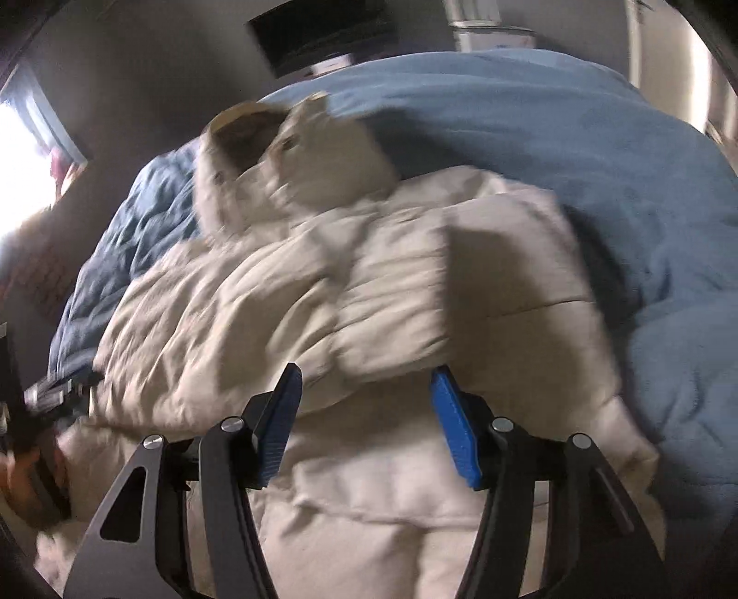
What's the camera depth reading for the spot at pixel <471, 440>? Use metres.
0.068
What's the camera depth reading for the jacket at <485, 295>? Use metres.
0.149
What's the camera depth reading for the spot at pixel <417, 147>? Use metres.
0.315
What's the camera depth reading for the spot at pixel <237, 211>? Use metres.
0.261
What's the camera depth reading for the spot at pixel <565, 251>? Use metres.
0.152
